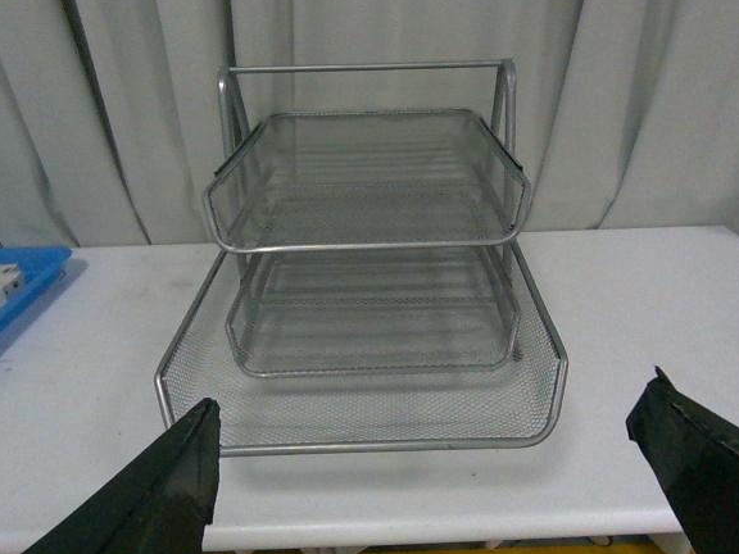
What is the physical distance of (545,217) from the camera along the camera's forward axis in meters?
0.749

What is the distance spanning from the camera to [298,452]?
0.312m

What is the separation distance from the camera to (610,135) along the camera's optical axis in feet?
2.231

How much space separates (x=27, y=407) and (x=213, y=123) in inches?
15.29

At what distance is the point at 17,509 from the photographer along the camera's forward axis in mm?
382

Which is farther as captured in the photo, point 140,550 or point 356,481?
point 356,481

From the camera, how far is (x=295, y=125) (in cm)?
67.8

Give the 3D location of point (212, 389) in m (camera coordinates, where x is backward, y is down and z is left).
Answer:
(-0.483, 0.107, 0.149)

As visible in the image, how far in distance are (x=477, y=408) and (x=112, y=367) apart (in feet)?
1.263

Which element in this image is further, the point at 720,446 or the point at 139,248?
the point at 139,248

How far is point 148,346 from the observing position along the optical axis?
1.814 feet

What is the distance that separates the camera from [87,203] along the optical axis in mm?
715

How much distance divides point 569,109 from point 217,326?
0.526 meters

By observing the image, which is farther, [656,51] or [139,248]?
[139,248]

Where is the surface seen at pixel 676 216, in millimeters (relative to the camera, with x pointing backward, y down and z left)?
(-736, -88, -444)

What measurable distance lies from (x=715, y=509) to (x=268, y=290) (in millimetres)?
570

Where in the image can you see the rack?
[367, 244]

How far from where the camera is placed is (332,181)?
28.30 inches
